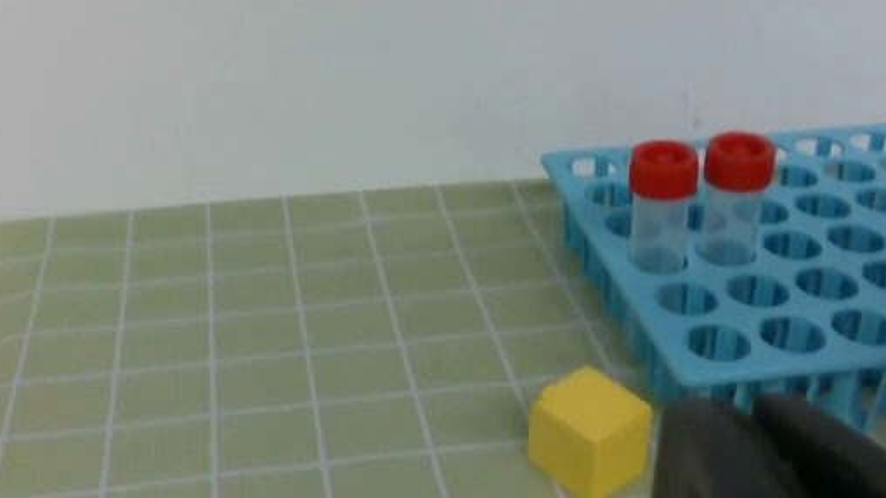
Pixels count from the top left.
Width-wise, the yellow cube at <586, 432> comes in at 2.2 inches.
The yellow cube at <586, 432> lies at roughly 17.1 inches from the camera.
